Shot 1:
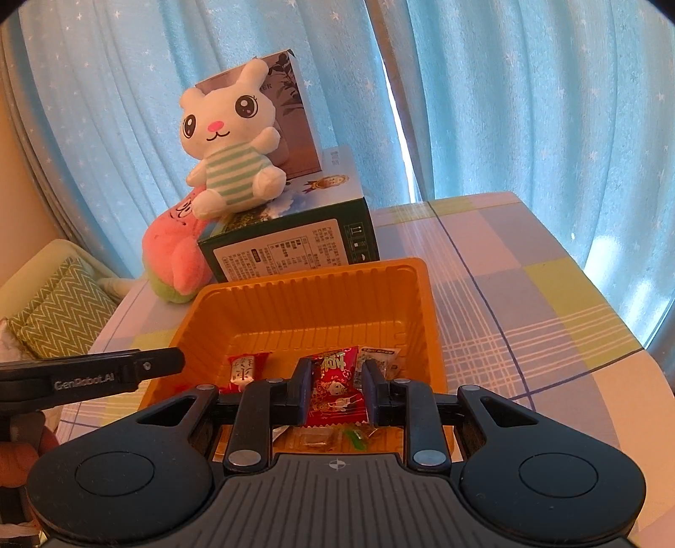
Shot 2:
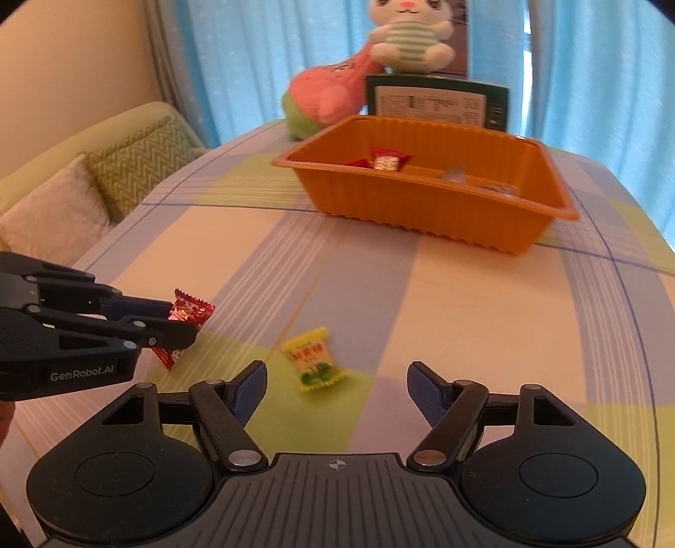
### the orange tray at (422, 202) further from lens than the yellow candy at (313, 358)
yes

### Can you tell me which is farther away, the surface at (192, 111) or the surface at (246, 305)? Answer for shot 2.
surface at (192, 111)

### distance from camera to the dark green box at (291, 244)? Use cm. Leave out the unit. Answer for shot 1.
34.7

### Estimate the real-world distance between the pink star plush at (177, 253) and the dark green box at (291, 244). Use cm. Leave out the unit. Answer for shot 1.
19.1

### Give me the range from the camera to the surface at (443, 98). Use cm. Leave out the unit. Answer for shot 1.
49.4

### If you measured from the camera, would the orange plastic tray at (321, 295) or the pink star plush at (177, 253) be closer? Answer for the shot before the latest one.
orange plastic tray

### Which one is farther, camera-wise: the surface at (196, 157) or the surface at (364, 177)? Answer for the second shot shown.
surface at (196, 157)

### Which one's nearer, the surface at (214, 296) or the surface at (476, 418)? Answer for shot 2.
surface at (476, 418)

